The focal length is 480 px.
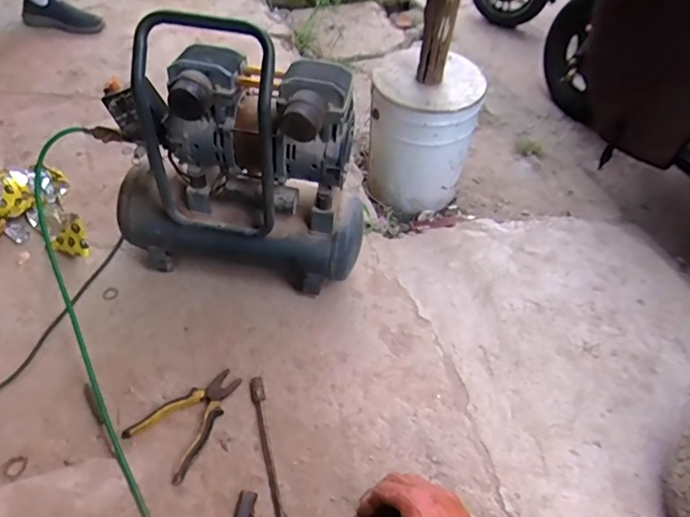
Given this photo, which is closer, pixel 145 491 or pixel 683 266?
pixel 145 491

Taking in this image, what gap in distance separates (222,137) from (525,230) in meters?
0.881

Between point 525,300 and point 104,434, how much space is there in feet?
2.841

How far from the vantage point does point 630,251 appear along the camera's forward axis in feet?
4.310

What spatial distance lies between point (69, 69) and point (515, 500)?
66.92 inches

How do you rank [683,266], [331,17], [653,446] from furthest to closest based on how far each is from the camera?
[331,17] → [683,266] → [653,446]

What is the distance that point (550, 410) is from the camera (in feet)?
2.890

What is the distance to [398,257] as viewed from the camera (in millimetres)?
1089

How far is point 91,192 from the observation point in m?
1.159

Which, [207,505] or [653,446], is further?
[653,446]

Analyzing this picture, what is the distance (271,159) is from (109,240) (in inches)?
19.72

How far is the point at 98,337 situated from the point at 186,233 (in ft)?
0.813

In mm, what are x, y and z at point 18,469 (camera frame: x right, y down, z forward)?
(-487, 314, 713)

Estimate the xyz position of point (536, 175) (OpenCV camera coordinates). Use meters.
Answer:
(0.647, -0.281, 1.618)

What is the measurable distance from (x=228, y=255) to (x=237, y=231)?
3.83 inches

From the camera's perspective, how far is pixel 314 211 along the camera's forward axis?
2.777 feet

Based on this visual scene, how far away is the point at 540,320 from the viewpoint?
1030 millimetres

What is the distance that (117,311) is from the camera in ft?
3.033

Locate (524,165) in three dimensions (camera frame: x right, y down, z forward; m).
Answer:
(0.617, -0.320, 1.647)

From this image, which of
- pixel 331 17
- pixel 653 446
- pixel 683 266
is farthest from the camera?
pixel 331 17

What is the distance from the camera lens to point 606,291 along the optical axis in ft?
3.803

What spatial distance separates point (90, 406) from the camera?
2.608 feet

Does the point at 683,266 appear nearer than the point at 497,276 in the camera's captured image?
No
